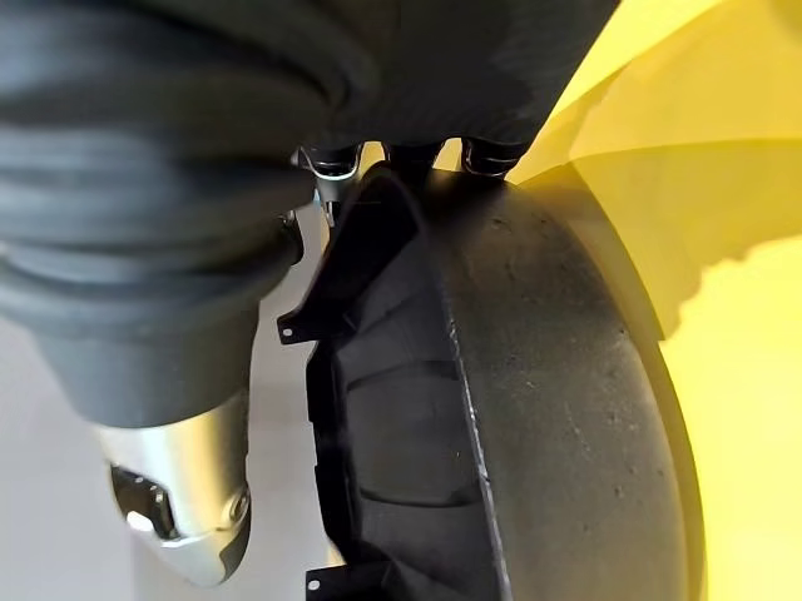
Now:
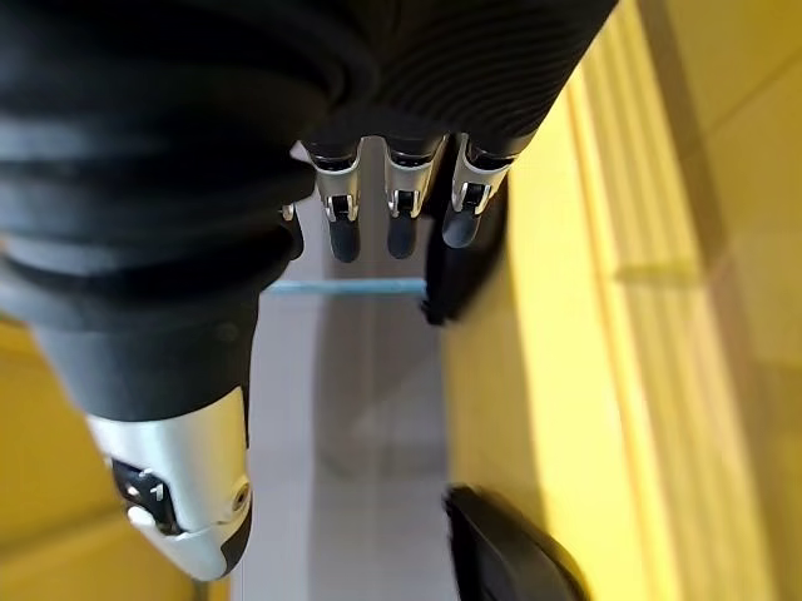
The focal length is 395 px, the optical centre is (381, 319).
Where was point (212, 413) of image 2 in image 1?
on the gripper
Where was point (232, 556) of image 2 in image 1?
on the gripper
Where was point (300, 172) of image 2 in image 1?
on the gripper
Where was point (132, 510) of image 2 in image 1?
on the gripper
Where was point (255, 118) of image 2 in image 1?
on the gripper
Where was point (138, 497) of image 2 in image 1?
on the gripper
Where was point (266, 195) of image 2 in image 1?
on the gripper
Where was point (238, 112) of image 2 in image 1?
on the gripper
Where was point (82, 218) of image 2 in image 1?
on the gripper
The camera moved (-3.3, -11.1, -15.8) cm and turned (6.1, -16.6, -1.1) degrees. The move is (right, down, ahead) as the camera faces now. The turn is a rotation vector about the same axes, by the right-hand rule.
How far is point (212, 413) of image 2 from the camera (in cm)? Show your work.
In image 1: it moves with the camera, so can't triangulate
Estimated depth: about 7.3 cm
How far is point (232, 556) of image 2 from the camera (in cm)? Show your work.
In image 1: it moves with the camera, so can't triangulate
Estimated depth: about 9.4 cm
